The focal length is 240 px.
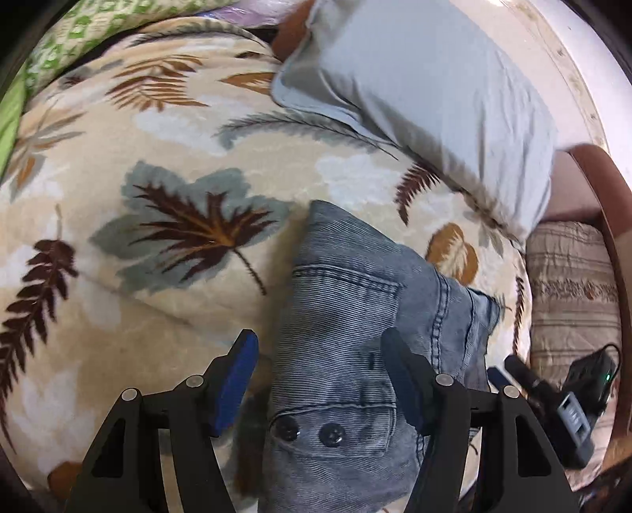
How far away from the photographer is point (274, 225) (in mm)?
230

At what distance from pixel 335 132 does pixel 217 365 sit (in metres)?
0.351

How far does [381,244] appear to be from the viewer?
0.656 ft

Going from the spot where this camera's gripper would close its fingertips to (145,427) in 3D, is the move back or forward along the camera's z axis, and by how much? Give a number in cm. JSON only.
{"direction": "back", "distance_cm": 8.0}

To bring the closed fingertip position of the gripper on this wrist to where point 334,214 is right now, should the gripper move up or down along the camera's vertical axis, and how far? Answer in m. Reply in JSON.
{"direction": "up", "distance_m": 0.073}

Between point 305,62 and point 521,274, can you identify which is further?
point 521,274

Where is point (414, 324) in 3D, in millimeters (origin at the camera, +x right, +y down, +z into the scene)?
(76, 52, 182)

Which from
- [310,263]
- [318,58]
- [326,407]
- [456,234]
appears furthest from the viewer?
[456,234]

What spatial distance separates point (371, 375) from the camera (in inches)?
5.77

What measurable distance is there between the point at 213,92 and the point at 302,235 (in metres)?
0.255

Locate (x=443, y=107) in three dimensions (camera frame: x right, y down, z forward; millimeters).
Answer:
(197, -245, 293)

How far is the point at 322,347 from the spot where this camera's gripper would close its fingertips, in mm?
26

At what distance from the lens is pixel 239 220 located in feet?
0.704

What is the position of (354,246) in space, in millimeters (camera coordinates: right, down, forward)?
(25, -11, 186)

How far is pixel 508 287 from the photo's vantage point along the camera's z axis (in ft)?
1.442

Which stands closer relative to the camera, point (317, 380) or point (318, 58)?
point (317, 380)

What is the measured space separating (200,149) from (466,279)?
438mm

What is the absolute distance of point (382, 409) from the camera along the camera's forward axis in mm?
134

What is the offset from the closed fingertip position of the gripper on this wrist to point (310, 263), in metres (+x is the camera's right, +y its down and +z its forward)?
(-0.007, -0.032, 0.044)

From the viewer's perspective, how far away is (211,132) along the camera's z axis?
236 millimetres

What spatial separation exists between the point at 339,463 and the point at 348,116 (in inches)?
16.56

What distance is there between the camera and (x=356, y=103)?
31.1 centimetres

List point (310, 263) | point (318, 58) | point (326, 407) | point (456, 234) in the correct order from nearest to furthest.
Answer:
point (326, 407), point (310, 263), point (318, 58), point (456, 234)

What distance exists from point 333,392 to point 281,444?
4.7cm

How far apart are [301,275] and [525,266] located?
0.739m

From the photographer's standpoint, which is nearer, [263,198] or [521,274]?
[263,198]

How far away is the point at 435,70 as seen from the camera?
272 millimetres
